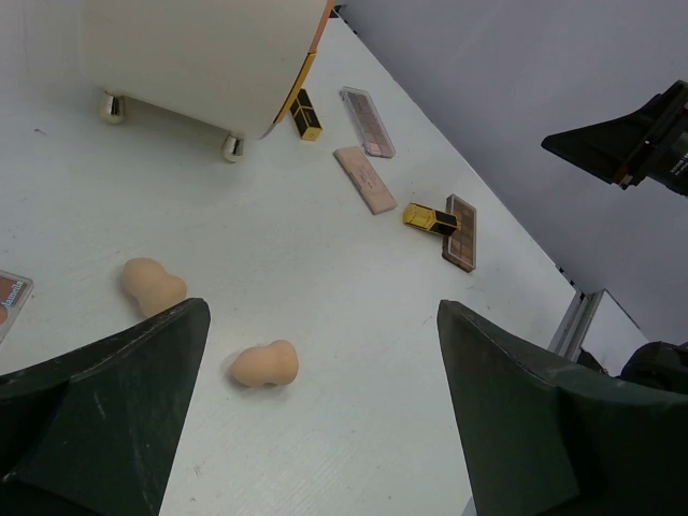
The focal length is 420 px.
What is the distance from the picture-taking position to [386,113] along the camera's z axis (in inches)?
27.63

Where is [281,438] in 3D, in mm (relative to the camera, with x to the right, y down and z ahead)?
(-47, 150, 358)

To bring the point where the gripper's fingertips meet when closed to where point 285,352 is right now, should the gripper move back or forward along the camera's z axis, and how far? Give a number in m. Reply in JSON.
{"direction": "forward", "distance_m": 0.212}

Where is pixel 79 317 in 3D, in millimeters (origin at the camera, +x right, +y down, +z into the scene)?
(-199, 43, 325)

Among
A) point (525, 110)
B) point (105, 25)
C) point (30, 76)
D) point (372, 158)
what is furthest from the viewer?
point (525, 110)

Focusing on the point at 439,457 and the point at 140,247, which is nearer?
the point at 140,247

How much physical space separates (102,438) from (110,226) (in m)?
0.333

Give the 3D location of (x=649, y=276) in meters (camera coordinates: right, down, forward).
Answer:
(0.539, 0.025, 0.717)

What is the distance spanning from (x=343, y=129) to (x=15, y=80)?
0.386m

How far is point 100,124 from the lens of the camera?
1.370 ft

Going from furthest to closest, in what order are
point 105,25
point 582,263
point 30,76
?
point 582,263
point 30,76
point 105,25

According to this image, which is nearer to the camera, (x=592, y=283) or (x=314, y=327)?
(x=314, y=327)

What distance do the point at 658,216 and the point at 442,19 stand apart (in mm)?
492

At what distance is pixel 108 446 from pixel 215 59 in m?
0.327

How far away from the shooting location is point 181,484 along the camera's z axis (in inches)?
12.03

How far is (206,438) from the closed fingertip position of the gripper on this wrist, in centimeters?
23.7

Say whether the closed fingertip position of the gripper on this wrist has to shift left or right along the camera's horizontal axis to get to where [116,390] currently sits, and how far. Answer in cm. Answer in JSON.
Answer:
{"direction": "left", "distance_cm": 4.2}

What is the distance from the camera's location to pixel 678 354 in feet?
1.618

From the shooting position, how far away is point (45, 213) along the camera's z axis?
34.9 centimetres

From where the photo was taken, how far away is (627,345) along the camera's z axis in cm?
71.6

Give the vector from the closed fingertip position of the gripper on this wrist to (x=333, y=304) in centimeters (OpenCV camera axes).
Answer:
(0.3, 2.9, 30.6)

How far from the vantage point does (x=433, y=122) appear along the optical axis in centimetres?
82.8

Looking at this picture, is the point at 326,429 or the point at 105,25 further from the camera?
the point at 326,429

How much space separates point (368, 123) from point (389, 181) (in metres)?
0.109

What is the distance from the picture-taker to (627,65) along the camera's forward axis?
0.618m

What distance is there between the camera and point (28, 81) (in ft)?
1.315

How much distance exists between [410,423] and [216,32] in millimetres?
395
